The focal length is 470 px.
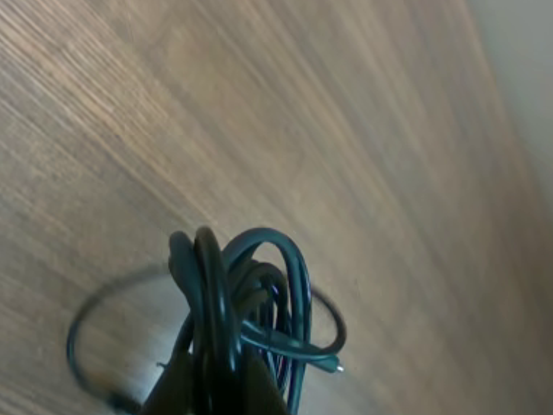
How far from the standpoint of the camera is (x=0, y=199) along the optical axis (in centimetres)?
20.3

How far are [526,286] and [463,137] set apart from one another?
0.291 m

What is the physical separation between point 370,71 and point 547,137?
34.7 cm

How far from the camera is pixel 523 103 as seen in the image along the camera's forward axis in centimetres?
60.5

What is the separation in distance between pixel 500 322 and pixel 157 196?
0.539 meters

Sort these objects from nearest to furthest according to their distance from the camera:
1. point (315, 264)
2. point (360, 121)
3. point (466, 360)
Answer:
point (315, 264)
point (360, 121)
point (466, 360)

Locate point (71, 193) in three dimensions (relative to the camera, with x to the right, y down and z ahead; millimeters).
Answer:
(-104, -7, 228)

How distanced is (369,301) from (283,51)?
225 mm

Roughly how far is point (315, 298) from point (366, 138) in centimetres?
13.9

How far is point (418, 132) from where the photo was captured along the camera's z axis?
0.464m

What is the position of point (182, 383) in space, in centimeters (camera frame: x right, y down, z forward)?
(-1.6, 2.9, 7.6)

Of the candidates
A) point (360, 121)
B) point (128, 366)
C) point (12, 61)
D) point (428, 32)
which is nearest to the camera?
point (12, 61)

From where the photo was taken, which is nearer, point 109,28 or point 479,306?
point 109,28

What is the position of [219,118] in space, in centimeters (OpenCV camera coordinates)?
(-3.6, -5.6, 29.3)

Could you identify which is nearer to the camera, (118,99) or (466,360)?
(118,99)

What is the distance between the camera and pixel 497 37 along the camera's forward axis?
54.6 centimetres

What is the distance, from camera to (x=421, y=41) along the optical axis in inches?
17.98

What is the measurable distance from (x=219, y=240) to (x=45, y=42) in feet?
0.494

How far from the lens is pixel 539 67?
558mm

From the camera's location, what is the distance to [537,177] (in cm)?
69.7

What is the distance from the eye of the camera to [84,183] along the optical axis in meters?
0.232

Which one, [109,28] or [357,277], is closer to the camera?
[109,28]

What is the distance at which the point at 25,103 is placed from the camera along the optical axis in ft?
0.685
